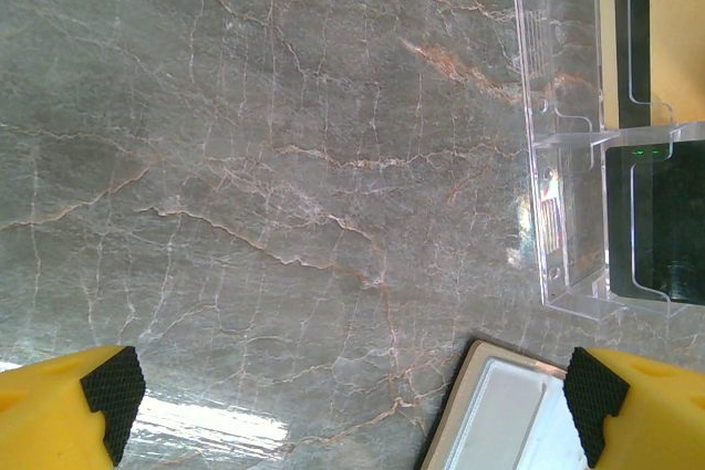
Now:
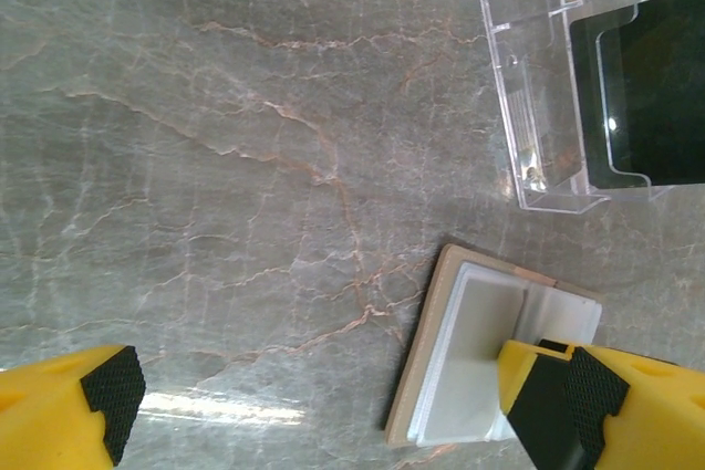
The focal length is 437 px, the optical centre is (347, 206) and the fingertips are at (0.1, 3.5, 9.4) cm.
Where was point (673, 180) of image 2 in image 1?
[691, 300]
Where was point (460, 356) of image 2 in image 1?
[479, 445]
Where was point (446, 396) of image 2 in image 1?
out of view
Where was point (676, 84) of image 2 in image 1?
[702, 217]
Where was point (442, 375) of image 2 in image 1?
[460, 462]
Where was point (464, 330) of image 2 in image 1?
[484, 420]
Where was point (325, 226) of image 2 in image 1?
[368, 326]
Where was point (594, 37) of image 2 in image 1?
[629, 166]
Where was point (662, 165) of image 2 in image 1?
[682, 286]
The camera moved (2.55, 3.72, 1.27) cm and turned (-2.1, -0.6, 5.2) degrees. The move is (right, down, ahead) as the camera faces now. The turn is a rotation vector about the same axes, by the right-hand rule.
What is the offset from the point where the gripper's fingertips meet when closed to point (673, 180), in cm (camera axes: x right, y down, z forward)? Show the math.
In image 1: (691, 300)
Lens distortion: small
Corrected for the turn = (691, 300) rotated by (2.1, 0.6, -5.2) degrees = (703, 252)
Shift in y = 252 - 180 = 72 px
Pixels from centre = 252 - 206 = 46 px
Depth = (focal length * move down - pixels from centre * move ahead) / shift = (437 * 3.72 - 46 * 1.27) / 72 = (1625.64 - 58.42) / 72 = 1567.22 / 72 = 21.8 cm
Right of the camera ≈ 16.5 cm
Down from the camera ≈ -1.3 cm
From the fingertips = (right, down, depth) - fingertips = (16.5, -1.3, 21.8) - (0.1, 3.5, 9.4) = (16.4, -4.8, 12.4) cm
Between the fingers? no
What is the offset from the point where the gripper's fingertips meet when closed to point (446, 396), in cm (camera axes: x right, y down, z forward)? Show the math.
In image 1: out of view, so can't triangulate
Depth by eye ≈ 22.6 cm
Right of the camera = (x - centre x) * depth / focal length = (446 - 347) * 22.6 / 437 = 5.1 cm
Down from the camera = (y - centre y) * depth / focal length = (396 - 206) * 22.6 / 437 = 9.8 cm
From the fingertips = (right, down, depth) - fingertips = (5.1, 9.8, 22.6) - (0.1, 3.5, 9.4) = (5.0, 6.3, 13.2) cm
Between the fingers? no
